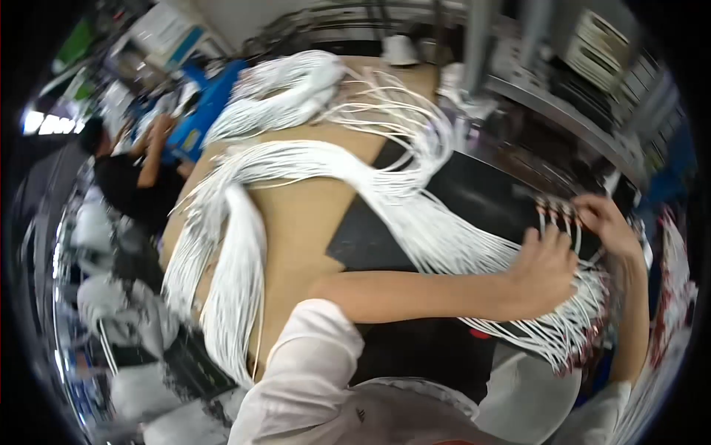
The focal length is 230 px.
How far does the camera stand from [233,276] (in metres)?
0.39

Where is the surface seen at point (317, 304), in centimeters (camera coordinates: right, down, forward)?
(-4.8, 8.7, 25.9)

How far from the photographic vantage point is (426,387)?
1.294 ft

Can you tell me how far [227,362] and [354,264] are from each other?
1.184 ft

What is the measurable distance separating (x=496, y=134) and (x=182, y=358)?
113.56 inches

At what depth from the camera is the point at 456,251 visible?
0.29 meters

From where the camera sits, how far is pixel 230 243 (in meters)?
0.40

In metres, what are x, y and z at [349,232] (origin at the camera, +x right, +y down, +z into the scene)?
(-0.014, 0.002, 0.375)

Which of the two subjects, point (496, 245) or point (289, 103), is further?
point (289, 103)

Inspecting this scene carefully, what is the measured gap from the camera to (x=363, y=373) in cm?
55.5

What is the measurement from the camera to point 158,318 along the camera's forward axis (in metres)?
1.33

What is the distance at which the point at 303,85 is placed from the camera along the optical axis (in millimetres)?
437

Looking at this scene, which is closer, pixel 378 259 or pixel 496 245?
pixel 496 245

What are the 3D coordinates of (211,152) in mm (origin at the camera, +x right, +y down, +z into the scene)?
(-445, -240, 557)

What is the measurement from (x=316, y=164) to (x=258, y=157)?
0.13 meters

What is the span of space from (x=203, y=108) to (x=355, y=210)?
2.657 ft

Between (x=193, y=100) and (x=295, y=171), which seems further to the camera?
(x=193, y=100)

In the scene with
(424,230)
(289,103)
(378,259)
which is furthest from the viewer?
(289,103)

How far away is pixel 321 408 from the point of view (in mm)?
165

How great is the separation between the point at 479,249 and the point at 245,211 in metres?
0.41

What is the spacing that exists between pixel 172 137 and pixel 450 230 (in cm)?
109.2

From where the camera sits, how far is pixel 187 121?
0.67 m

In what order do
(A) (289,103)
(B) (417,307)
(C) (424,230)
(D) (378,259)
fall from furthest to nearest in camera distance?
1. (A) (289,103)
2. (D) (378,259)
3. (C) (424,230)
4. (B) (417,307)
